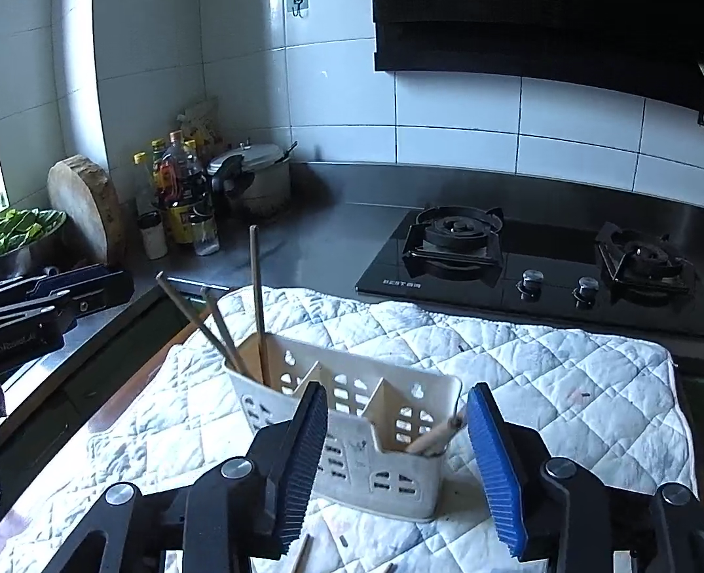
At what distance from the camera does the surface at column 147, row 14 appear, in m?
0.849 m.
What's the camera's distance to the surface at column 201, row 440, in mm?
427 mm.
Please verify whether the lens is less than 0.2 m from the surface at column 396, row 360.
No.
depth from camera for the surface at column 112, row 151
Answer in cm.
89.0 cm.
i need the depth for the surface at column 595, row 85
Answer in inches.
27.9 in.
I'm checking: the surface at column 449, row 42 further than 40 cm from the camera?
Yes.
